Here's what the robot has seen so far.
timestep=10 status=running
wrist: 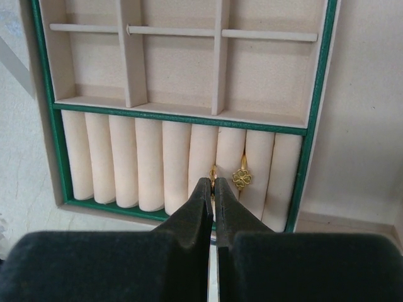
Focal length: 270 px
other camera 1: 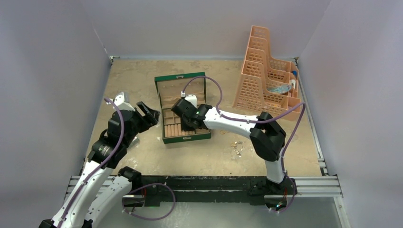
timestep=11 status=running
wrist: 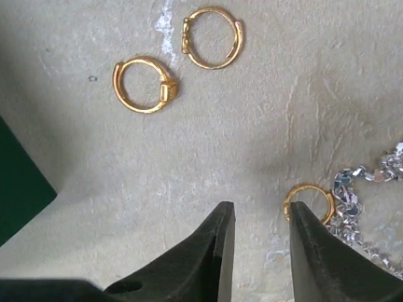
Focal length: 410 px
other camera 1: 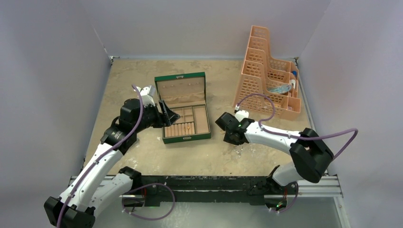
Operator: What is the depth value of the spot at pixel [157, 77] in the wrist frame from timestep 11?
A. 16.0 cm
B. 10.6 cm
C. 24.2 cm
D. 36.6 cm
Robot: A.
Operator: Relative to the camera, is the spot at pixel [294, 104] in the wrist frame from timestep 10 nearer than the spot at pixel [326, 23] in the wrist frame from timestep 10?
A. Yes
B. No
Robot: B.
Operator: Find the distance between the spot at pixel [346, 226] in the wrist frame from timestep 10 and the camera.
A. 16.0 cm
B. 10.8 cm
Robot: A.
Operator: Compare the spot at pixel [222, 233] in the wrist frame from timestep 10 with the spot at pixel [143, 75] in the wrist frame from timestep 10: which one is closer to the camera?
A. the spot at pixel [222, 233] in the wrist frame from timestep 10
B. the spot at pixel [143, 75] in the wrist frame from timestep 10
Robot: A.
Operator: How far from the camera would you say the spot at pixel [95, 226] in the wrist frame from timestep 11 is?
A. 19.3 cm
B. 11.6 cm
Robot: A.
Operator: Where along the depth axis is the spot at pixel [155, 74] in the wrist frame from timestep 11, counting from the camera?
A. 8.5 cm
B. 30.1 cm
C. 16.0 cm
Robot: C.
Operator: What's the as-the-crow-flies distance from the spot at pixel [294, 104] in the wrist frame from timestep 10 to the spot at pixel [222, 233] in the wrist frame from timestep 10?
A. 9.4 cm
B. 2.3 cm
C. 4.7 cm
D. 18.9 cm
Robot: A.
